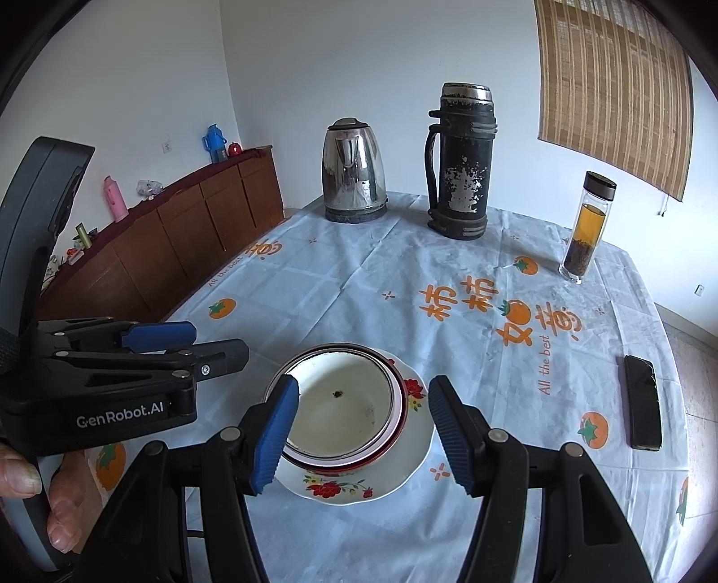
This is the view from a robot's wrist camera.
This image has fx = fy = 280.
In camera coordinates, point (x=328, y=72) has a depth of 147 cm.
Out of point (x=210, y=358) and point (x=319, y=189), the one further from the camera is point (x=319, y=189).
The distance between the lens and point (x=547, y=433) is 24 cm.
